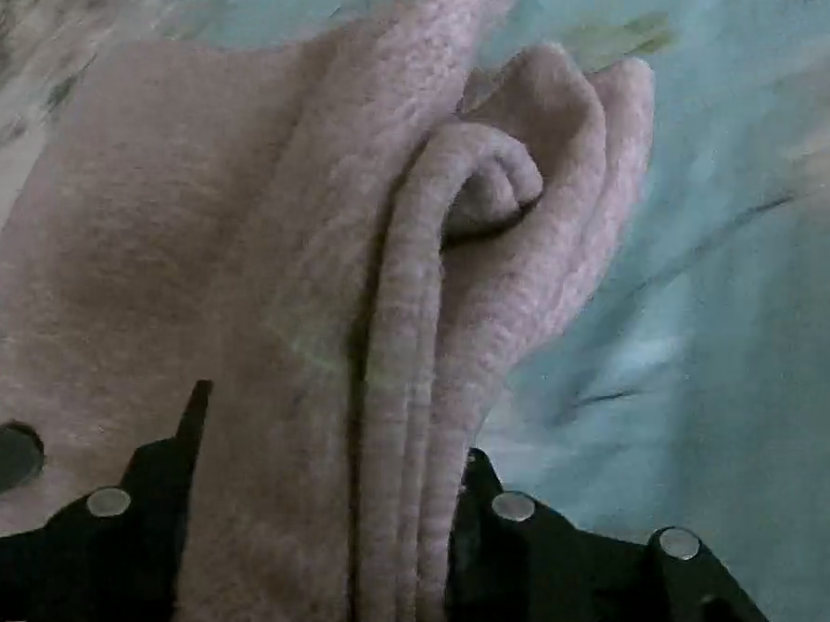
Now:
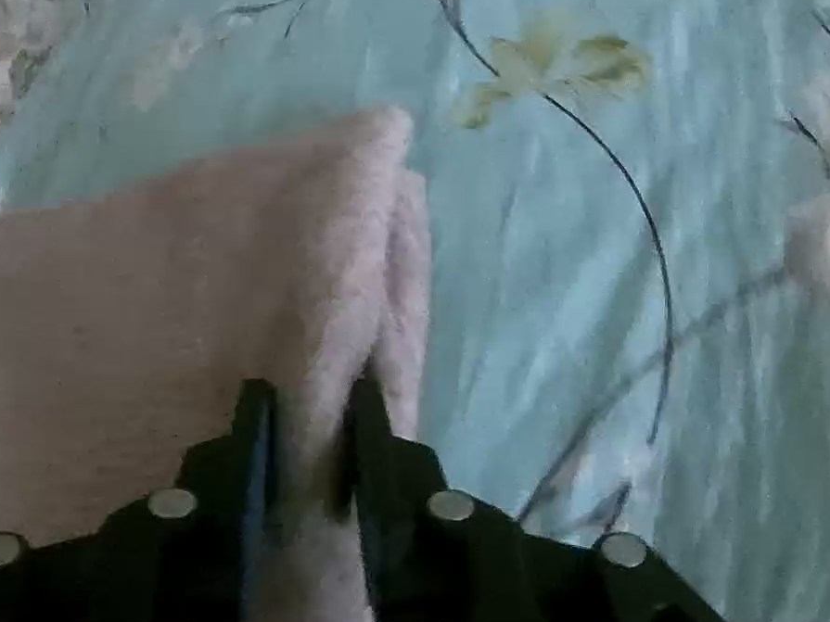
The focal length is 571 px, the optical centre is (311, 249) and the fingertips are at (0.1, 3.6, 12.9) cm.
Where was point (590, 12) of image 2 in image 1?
out of view
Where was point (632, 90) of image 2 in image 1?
[664, 59]
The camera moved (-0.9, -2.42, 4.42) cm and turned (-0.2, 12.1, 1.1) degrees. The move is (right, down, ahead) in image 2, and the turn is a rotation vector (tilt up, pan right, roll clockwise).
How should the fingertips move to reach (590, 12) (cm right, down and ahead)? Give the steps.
Same point in image 1: out of view, so can't triangulate
Depth: about 16.7 cm
Right of the camera: about 9.6 cm
Down from the camera: about -8.2 cm
Offset = (right, down, depth) - fingertips = (9.6, -8.2, 16.7) - (0.1, 3.6, 12.9) = (9.5, -11.8, 3.8) cm
Between the fingers? no
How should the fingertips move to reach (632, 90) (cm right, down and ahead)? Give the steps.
Same point in image 1: (664, 59)
Lens distortion: too large to triangulate
Depth: about 15.1 cm
Right of the camera: about 9.9 cm
Down from the camera: about -4.9 cm
Offset = (right, down, depth) - fingertips = (9.9, -4.9, 15.1) - (0.1, 3.6, 12.9) = (9.8, -8.5, 2.2) cm
Between the fingers? no
